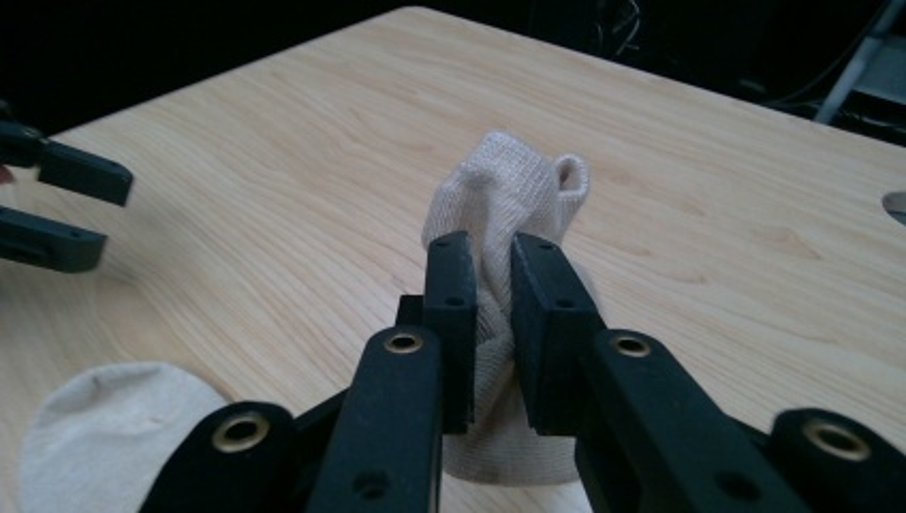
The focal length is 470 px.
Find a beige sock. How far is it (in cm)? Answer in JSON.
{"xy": [511, 193], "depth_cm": 11.2}
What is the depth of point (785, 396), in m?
0.211
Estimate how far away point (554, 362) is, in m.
0.076
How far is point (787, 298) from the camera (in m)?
0.252
